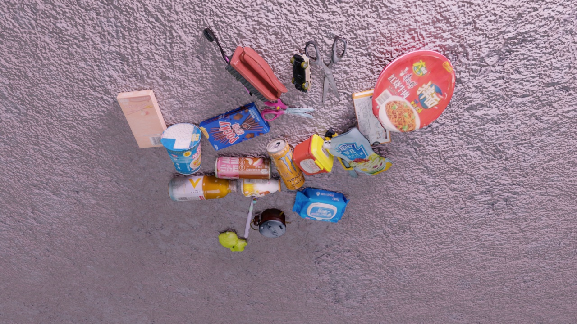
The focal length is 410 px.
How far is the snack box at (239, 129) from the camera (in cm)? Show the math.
Edges: (205, 137), (261, 116)
Actual size ≈ 15.1 cm
Size in pixels = sqrt((261 - 205)^2 + (137 - 116)^2) = 60 px
Depth = focal length * actual size / size in pixels = 410 * 15.1 / 60 = 103.2 cm
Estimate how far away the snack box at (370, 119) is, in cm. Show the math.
Edges: (359, 92), (379, 143)
Actual size ≈ 13.7 cm
Size in pixels = sqrt((379 - 359)^2 + (143 - 92)^2) = 55 px
Depth = focal length * actual size / size in pixels = 410 * 13.7 / 55 = 102.1 cm
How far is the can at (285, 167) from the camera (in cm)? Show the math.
Edges: (273, 139), (299, 187)
Actual size ≈ 14.7 cm
Size in pixels = sqrt((299 - 273)^2 + (187 - 139)^2) = 55 px
Depth = focal length * actual size / size in pixels = 410 * 14.7 / 55 = 109.6 cm
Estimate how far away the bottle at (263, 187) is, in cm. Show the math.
Edges: (241, 188), (281, 187)
Actual size ≈ 11.1 cm
Size in pixels = sqrt((281 - 241)^2 + (188 - 187)^2) = 40 px
Depth = focal length * actual size / size in pixels = 410 * 11.1 / 40 = 113.8 cm
